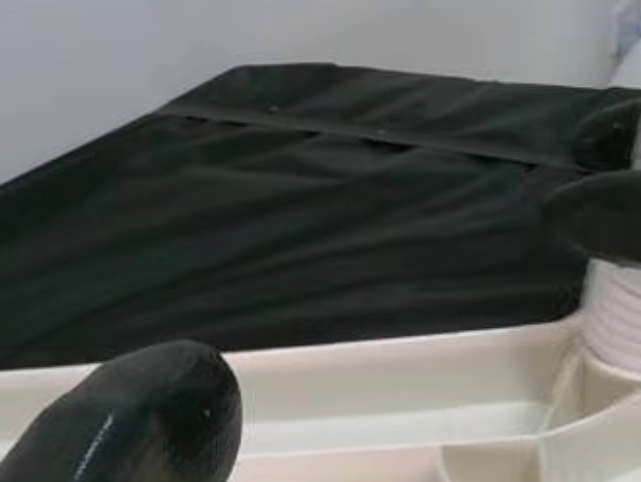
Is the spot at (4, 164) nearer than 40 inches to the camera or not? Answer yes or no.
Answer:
yes
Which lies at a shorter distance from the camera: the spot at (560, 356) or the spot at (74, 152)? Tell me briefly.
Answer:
Looks like the spot at (560, 356).
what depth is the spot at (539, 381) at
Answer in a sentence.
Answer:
I'd estimate 9.2 inches.
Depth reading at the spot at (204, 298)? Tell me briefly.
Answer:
14.8 inches.
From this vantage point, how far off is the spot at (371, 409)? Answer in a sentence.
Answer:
The camera is 9.8 inches from the spot at (371, 409).
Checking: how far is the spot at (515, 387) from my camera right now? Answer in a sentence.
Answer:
That's 9.3 inches.
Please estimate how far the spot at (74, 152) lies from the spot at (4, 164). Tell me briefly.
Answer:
About 1.9 inches, straight-line.
